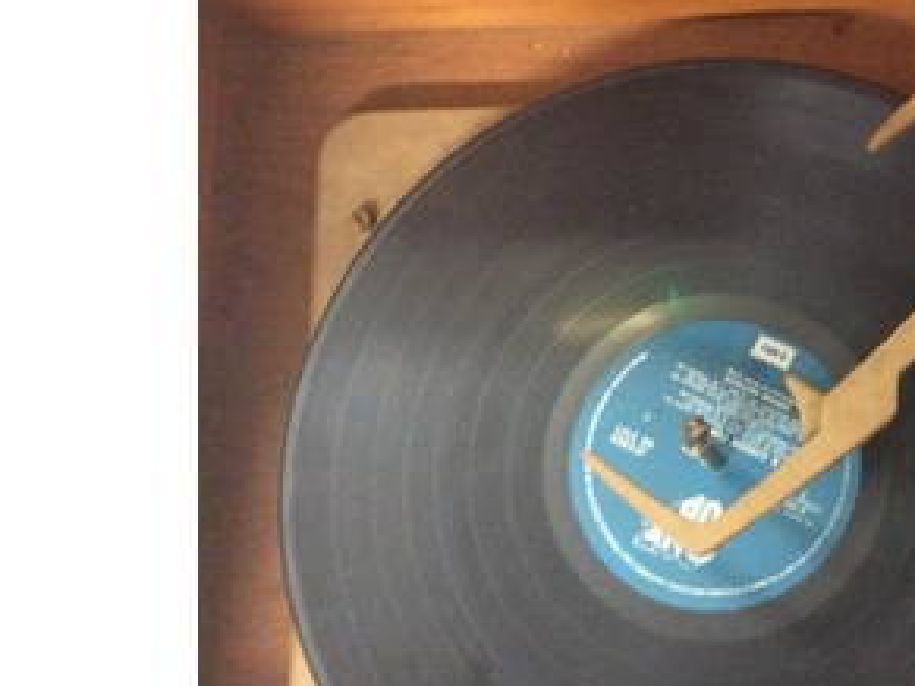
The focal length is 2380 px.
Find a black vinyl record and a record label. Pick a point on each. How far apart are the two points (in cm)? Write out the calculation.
Black vinyl record: pixel (643, 640), depth ≈ 80.4 cm
Record label: pixel (705, 464), depth ≈ 83.9 cm
Gap in the image plane ≈ 6.0 cm
Depth gap = 83.9 - 80.4 = 3.5 cm
Straight-line distance = sqrt(gap in the image plane^2 + depth gap^2) = sqrt(6.0^2 + 3.5^2) = 6.9 cm
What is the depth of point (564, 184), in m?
0.850
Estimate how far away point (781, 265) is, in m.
0.846
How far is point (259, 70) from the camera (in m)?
0.921
